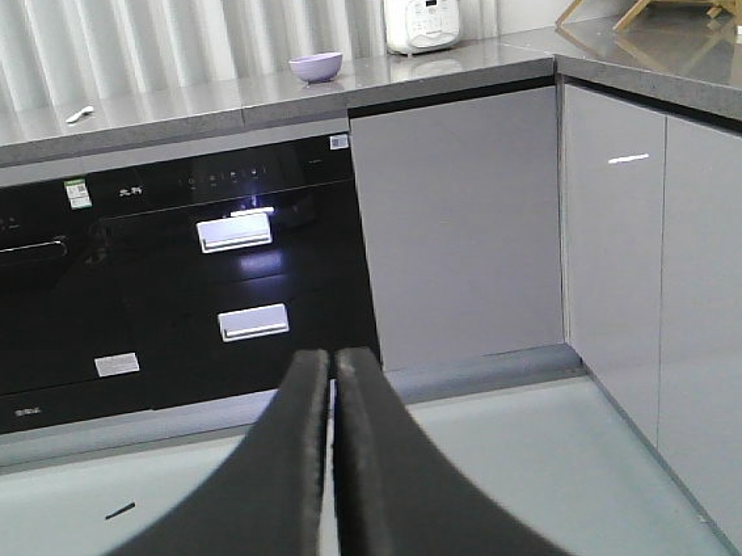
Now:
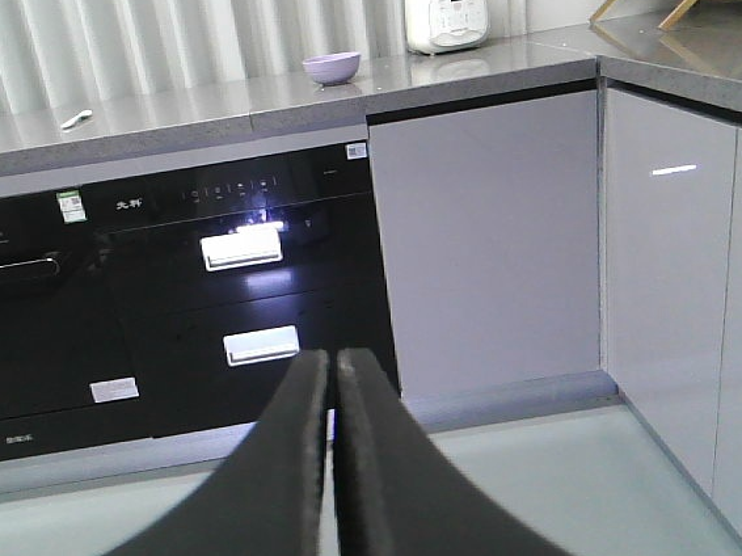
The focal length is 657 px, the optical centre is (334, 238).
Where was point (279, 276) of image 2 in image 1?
[270, 257]
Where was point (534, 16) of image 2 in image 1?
[504, 19]
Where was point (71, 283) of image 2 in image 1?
[77, 265]
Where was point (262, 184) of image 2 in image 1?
[253, 172]
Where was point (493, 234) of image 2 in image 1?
[464, 217]
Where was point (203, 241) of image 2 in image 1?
[199, 226]
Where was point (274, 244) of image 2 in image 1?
[264, 228]
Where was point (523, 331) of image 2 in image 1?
[493, 307]
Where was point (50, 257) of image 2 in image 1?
[58, 240]
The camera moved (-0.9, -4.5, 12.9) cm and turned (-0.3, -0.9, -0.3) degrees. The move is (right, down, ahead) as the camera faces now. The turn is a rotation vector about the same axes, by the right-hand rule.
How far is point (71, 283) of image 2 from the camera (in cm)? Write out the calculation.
In image 1: (77, 265)
Lens distortion: small
With the camera's turn undone = (77, 265) rotated by (0.3, 0.9, 0.3) degrees = (89, 260)
Shift in y = 260 - 283 = -23 px
Pixels from centre = 260 - 238 = 22 px
Depth = (focal length * move down - pixels from centre * move ahead) / shift = (657 * (-4.5) - 22 * 12.9) / (-23) = (-2956.5 - 283.8) / (-23) = -3240.3 / (-23) = 140.9 cm
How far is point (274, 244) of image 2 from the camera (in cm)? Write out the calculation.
In image 1: (264, 228)
Lens distortion: small
With the camera's turn undone = (264, 228) rotated by (0.3, 0.9, 0.3) degrees = (274, 224)
Shift in y = 224 - 244 = -20 px
Pixels from centre = 224 - 238 = -14 px
Depth = (focal length * move down - pixels from centre * move ahead) / shift = (657 * (-4.5) - (-14) * 12.9) / (-20) = (-2956.5 - (-180.6)) / (-20) = -2775.9 / (-20) = 138.8 cm
